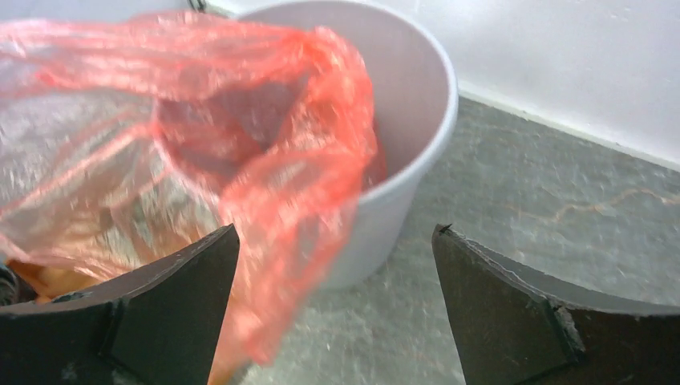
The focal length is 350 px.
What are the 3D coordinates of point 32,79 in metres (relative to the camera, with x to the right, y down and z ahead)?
(-0.204, -0.076, 0.229)

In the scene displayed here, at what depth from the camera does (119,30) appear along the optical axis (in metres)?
0.24

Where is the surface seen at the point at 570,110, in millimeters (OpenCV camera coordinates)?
(380, -136, 562)

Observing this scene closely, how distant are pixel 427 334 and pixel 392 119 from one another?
26.2 cm

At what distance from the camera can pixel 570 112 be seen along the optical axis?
56.4cm

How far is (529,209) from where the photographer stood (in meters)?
0.50

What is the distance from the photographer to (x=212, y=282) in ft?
0.38

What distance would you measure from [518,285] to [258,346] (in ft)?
0.46

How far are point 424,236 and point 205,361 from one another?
0.41m

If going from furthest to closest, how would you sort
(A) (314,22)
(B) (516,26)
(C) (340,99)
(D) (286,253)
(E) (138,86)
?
(B) (516,26), (A) (314,22), (E) (138,86), (C) (340,99), (D) (286,253)

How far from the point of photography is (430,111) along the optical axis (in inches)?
12.01

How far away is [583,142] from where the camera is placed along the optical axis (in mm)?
551

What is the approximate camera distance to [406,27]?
312 mm

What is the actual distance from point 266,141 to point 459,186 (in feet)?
1.06

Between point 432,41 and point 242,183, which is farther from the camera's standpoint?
point 432,41

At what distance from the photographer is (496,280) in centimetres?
9.0

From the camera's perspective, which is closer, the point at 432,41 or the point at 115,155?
the point at 115,155

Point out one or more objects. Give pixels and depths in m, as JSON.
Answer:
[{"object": "bag", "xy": [265, 160], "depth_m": 0.225}, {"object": "bin", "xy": [417, 104], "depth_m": 0.329}]
